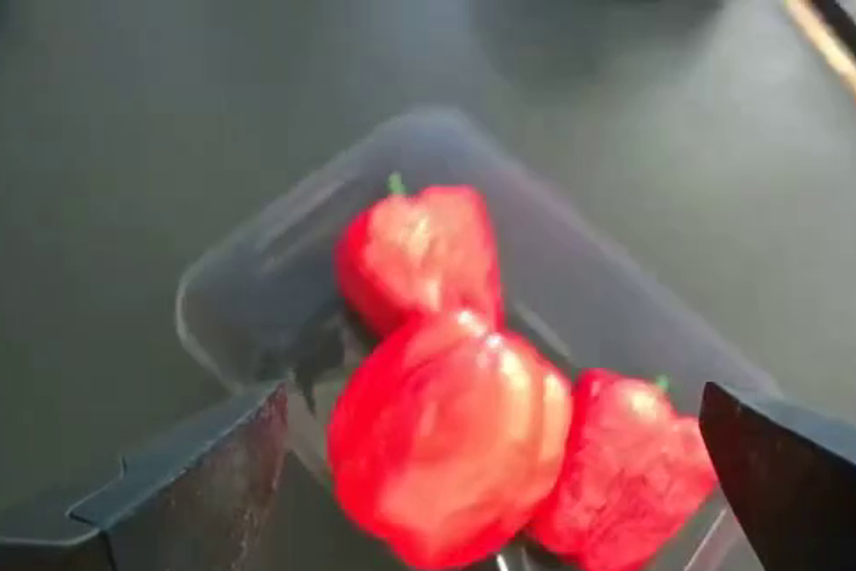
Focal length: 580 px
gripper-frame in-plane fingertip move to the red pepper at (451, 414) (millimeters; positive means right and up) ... -13, -30
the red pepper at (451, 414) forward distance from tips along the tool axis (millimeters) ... 52
